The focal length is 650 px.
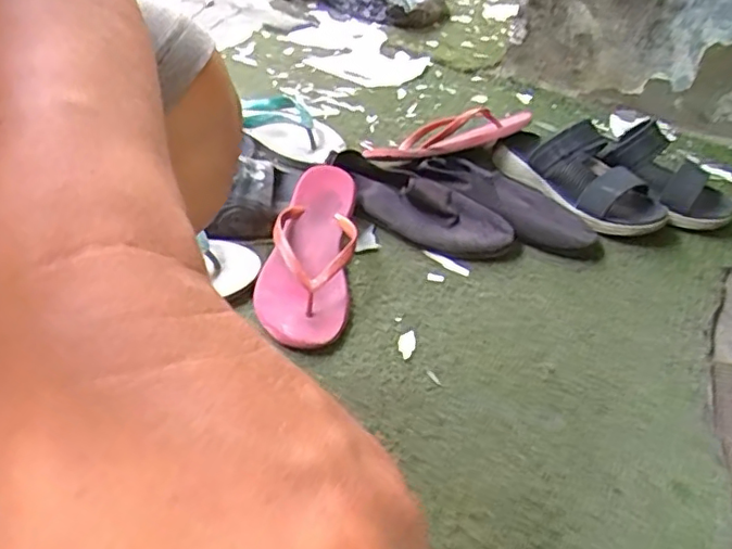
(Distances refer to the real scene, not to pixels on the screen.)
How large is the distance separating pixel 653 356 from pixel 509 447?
8.25 inches

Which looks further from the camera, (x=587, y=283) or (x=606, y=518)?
(x=587, y=283)

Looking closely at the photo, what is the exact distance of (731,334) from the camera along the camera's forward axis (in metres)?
0.708

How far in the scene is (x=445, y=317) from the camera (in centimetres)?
69.1

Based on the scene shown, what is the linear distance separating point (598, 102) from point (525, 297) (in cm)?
55.7

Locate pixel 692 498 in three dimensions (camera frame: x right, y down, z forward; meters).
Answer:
(0.280, 0.192, 0.554)

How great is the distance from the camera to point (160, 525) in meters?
0.108

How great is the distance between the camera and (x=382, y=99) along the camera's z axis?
1055mm

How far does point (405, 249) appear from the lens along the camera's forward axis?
2.544 feet

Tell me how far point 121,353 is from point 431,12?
145.0 centimetres

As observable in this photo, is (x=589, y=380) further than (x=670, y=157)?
No

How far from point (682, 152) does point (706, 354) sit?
0.422m

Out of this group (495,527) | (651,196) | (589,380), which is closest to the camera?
(495,527)

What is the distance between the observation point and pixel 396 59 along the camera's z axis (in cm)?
126.8

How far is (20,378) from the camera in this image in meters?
0.121

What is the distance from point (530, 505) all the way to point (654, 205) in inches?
18.54

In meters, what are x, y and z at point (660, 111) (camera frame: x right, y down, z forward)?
(0.488, -0.270, 1.069)

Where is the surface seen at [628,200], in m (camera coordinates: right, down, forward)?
(0.331, -0.094, 0.815)

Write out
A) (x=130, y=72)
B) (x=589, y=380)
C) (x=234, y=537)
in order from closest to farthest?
(x=234, y=537)
(x=130, y=72)
(x=589, y=380)

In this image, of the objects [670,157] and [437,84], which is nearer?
[670,157]

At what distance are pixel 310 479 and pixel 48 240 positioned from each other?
0.074 metres

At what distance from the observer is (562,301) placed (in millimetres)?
718

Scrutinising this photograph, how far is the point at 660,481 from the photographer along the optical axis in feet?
1.842
